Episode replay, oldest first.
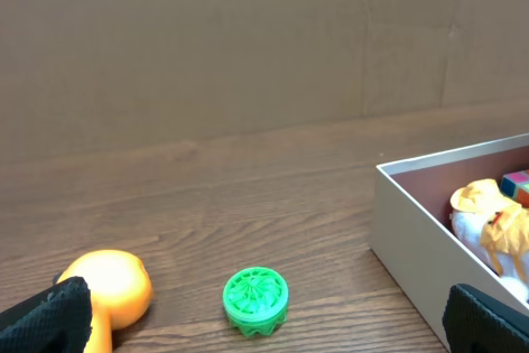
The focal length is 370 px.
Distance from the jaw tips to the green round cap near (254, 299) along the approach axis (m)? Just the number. 0.133
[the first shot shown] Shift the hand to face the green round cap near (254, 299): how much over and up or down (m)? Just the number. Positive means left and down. [+0.012, +0.140]
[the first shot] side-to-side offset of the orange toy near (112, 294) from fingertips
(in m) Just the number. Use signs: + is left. +0.114
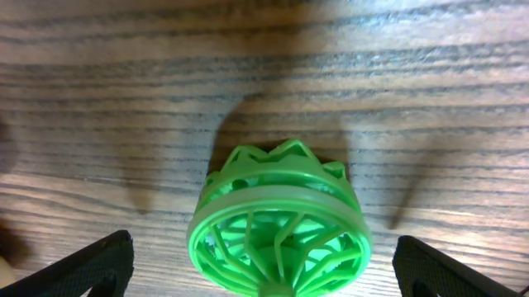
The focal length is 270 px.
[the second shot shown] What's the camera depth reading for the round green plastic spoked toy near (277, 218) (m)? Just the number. 0.067
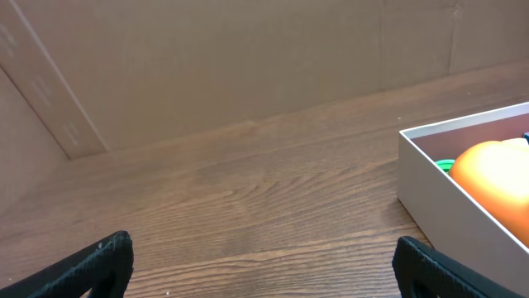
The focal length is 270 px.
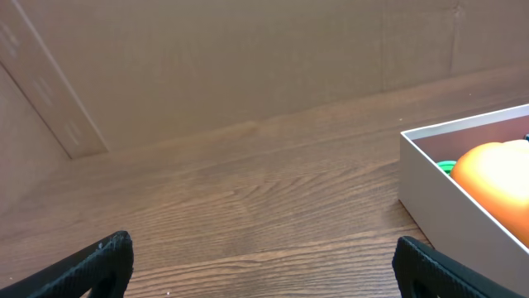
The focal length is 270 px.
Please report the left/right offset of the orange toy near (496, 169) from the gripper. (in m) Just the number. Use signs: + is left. -0.183
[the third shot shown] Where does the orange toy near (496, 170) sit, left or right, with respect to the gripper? right
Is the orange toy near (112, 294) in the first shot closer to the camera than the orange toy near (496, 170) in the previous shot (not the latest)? no
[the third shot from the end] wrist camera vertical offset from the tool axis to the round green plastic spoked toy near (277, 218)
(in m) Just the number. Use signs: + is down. -0.027
